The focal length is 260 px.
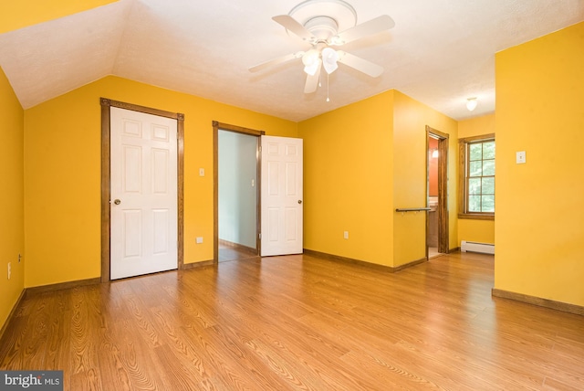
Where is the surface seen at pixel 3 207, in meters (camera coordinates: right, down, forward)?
(-2.09, 0.09, 1.92)

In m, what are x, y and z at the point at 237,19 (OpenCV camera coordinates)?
(-0.44, -1.43, 2.14)

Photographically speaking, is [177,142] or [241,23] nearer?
[241,23]

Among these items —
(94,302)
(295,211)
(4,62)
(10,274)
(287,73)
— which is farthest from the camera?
(295,211)

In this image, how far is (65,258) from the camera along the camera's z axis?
2.86 m

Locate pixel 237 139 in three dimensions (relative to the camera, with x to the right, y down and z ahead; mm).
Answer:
(-1067, -1102, 5188)

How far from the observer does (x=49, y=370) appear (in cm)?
151

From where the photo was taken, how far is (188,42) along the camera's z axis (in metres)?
2.46

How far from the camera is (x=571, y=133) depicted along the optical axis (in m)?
2.30

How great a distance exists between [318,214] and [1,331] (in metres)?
3.85

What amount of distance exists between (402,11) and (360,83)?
1.31 m

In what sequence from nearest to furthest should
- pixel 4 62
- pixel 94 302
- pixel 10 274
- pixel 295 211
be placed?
pixel 4 62
pixel 10 274
pixel 94 302
pixel 295 211

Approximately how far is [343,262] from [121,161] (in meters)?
3.38

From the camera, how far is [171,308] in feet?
7.79

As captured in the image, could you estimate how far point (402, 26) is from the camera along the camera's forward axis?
7.38 feet

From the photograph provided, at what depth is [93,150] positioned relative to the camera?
9.97 feet

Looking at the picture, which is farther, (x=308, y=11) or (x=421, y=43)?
(x=421, y=43)

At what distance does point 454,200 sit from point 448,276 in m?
2.17

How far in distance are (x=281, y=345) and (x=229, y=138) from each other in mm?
4394

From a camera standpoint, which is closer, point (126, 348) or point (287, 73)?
point (126, 348)

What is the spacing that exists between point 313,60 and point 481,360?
2.35 metres

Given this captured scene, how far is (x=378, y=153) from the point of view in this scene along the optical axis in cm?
377

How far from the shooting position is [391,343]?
182 centimetres
